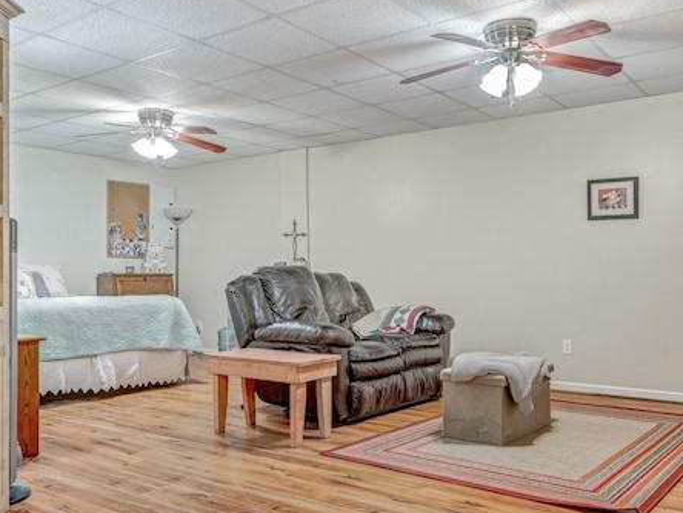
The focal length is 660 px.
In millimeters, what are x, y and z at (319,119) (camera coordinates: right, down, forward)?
(-199, -1224, 5899)

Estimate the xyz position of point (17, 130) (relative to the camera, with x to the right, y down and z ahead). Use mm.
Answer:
(-3025, -1178, 6154)

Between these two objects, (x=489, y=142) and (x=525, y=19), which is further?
(x=489, y=142)

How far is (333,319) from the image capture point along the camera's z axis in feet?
17.0

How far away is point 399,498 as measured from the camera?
282 cm

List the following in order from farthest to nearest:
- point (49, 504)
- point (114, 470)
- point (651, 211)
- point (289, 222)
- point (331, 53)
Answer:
point (289, 222) > point (651, 211) > point (331, 53) > point (114, 470) > point (49, 504)

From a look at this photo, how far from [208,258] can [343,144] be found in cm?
230

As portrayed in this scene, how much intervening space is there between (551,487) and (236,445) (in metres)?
1.72

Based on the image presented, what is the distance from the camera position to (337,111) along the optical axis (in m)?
5.61

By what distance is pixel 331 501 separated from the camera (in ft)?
9.11

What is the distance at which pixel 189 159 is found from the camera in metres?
7.72

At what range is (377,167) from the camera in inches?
263

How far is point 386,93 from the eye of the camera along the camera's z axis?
5041 millimetres

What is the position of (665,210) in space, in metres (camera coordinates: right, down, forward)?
(2.51, -0.36, 5.11)

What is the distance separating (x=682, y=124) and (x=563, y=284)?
153 centimetres

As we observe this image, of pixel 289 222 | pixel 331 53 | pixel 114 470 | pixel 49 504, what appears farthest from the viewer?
pixel 289 222

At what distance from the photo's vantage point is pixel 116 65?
4338mm

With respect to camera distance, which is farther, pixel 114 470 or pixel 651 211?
pixel 651 211

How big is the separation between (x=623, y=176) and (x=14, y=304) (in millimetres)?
4486

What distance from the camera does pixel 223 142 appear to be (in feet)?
22.5

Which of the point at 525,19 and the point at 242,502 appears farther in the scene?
the point at 525,19

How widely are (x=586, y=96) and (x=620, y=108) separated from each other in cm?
38

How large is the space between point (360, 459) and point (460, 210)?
3269 millimetres
